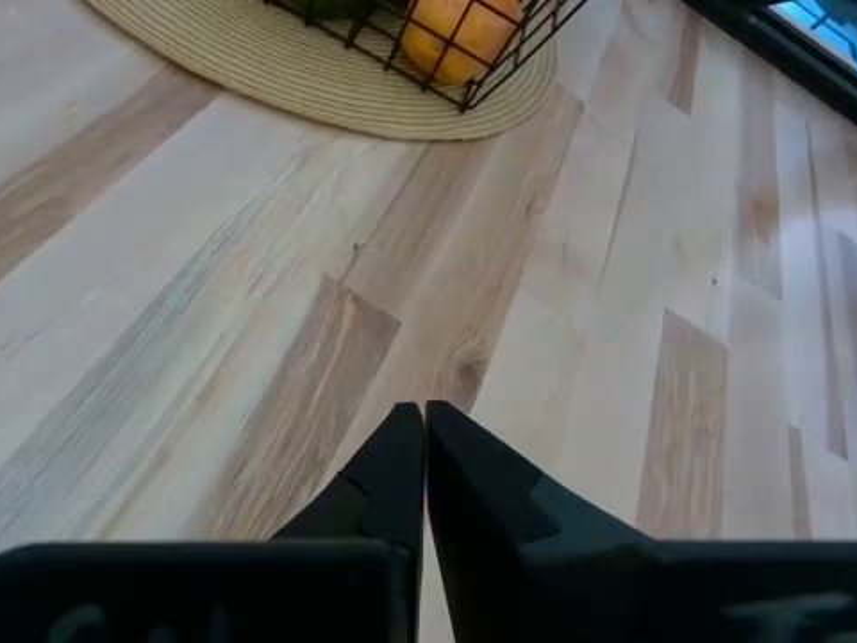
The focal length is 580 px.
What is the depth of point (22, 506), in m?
0.17
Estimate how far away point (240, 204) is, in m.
0.26
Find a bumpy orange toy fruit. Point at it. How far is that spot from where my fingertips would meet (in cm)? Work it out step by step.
Where the fingertips would meet: pixel (421, 428), depth ≈ 11.0 cm
Bumpy orange toy fruit: pixel (488, 29), depth ≈ 32.7 cm
Forward = object depth - fingertip depth = 32.7 - 11.0 = 21.7 cm
Right of the fingertips ≈ 5.8 cm
Down from the fingertips ≈ -18.9 cm
Distance = sqrt(forward^2 + right^2 + down^2) = sqrt(21.7^2 + 5.8^2 + (-18.9)^2) = 29.4 cm
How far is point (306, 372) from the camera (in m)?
0.23
